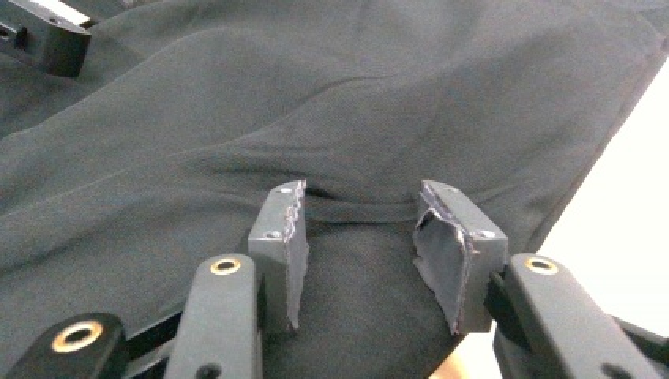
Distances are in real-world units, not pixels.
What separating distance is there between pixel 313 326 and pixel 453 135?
0.304 feet

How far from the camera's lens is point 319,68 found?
0.163 meters

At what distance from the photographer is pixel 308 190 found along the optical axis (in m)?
0.125

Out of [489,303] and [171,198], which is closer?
[489,303]

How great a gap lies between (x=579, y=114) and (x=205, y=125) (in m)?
0.161

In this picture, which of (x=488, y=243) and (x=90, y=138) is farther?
(x=90, y=138)

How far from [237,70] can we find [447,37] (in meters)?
0.104

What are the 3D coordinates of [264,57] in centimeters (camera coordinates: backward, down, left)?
(-16.9, -6.5, 3.4)

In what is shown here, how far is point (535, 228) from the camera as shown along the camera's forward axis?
108mm

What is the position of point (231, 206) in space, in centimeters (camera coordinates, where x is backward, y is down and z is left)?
(-12.5, 0.6, 3.7)

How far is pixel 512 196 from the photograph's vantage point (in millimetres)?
117

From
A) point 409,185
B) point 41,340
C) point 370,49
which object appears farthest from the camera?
point 370,49

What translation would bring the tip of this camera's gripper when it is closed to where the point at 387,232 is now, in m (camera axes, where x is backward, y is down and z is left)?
(-0.001, 0.008, -0.009)

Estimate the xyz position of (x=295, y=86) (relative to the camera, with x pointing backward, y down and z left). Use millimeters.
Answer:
(-160, -48, 18)

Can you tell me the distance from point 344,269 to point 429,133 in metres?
0.067

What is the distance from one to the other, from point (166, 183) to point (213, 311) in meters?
0.086

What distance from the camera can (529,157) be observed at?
0.130 metres

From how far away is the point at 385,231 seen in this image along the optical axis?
0.114 meters

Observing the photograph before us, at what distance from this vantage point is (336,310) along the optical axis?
0.311 ft

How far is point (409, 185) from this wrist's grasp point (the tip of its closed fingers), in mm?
22

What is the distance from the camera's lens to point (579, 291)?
0.061 m

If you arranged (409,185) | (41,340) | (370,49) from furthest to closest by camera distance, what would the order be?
(370,49)
(409,185)
(41,340)

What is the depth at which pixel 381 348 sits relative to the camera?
89 mm

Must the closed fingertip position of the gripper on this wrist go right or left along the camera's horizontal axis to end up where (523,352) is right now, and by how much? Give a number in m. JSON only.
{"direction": "right", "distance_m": 0.024}

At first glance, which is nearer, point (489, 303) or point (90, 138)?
point (489, 303)

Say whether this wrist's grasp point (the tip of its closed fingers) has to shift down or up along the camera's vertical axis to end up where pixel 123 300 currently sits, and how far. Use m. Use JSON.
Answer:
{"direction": "down", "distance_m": 0.026}
